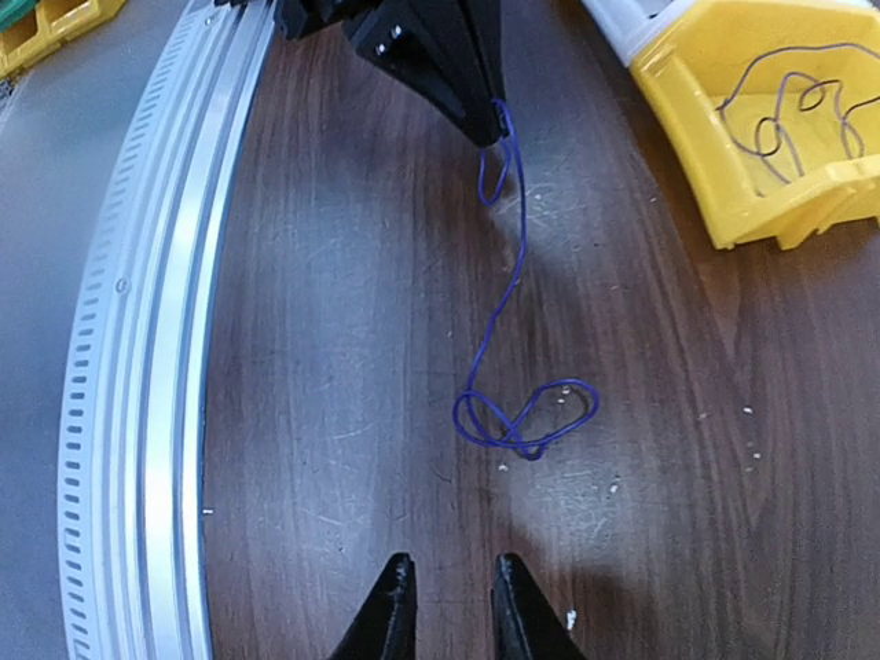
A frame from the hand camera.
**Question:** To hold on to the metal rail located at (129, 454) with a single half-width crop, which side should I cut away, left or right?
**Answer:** Right

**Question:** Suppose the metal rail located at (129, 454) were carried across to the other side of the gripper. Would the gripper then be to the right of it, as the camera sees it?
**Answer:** No

